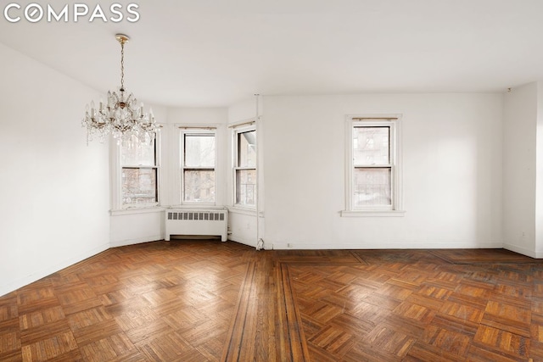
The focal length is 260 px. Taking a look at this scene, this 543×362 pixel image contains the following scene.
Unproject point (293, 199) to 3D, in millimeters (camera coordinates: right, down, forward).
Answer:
(381, 317, 4340)

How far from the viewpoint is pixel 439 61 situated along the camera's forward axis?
3096 mm

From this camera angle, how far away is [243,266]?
3562 millimetres

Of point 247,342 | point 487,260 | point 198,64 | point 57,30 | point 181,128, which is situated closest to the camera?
point 247,342

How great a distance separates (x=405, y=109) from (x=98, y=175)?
17.1ft

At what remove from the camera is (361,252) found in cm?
418

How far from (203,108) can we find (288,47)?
2.80m

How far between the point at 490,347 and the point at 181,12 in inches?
140

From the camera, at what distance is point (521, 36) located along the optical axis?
2.55 m

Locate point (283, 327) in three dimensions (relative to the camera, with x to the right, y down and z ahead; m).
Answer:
(0.10, 1.21, 2.12)

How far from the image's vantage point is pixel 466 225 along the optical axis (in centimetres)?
433

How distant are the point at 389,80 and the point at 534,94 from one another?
2.21m

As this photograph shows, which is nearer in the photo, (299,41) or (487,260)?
(299,41)

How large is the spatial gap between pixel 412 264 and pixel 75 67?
17.0ft

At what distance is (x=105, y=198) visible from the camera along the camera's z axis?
433 cm

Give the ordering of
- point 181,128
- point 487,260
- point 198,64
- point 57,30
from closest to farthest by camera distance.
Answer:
point 57,30, point 198,64, point 487,260, point 181,128

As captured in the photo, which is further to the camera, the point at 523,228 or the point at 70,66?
the point at 523,228

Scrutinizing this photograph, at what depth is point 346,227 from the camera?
14.3 feet

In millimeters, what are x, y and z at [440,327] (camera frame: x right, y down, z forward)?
(1401, 1215, 2117)

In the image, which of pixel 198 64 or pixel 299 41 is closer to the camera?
pixel 299 41

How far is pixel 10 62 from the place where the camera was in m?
2.76

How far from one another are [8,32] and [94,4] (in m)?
1.16

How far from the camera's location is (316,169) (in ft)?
14.2
